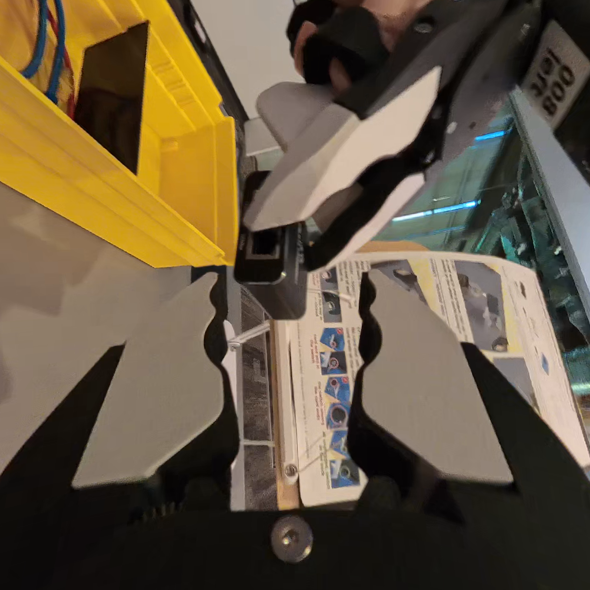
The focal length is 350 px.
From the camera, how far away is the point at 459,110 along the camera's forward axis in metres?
0.15

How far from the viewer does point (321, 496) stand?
0.36 meters

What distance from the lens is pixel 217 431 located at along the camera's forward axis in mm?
71

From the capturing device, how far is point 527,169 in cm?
353.3

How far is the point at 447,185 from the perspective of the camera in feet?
16.30

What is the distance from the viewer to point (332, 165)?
0.13 meters

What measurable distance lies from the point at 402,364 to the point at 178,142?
0.47 m

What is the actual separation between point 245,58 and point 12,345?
336.3 centimetres

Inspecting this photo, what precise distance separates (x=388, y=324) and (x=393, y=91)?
8.3 cm

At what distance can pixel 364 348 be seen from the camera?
104 millimetres

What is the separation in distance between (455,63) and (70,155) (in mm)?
220

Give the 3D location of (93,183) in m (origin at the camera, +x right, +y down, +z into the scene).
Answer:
(-0.142, -0.079, 0.249)

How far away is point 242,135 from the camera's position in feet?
11.18

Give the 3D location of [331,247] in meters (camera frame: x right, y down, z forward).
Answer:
(0.021, -0.027, 0.195)

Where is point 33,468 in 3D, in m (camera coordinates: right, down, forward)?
(-0.047, 0.031, 0.064)

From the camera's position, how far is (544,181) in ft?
8.91

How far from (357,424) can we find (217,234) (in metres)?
0.37

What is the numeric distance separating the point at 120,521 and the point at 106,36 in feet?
1.42
